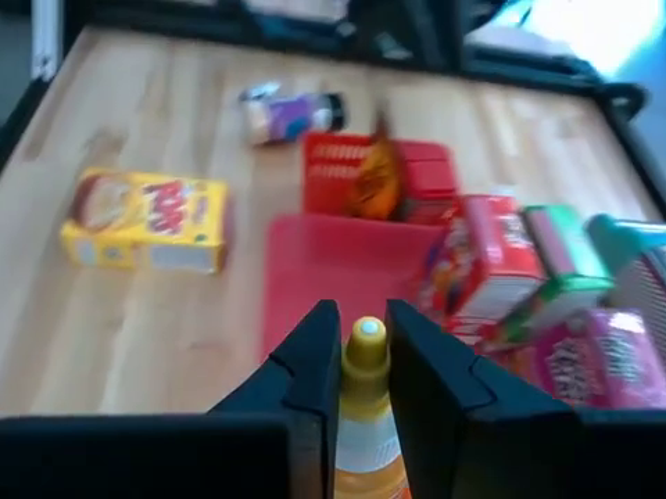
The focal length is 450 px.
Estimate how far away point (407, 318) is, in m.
0.094
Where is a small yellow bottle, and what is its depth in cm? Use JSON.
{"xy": [372, 478], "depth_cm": 11.0}
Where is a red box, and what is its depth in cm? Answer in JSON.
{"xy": [483, 272], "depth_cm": 29.6}
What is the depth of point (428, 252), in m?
0.384
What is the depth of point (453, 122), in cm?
58.3
